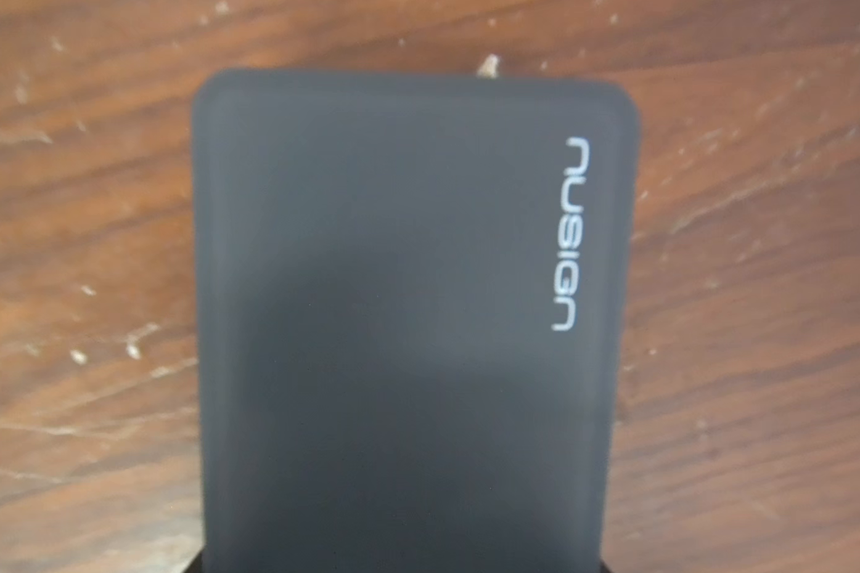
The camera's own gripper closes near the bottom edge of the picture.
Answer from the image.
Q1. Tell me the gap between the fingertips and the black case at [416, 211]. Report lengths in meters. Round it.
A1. 0.07 m

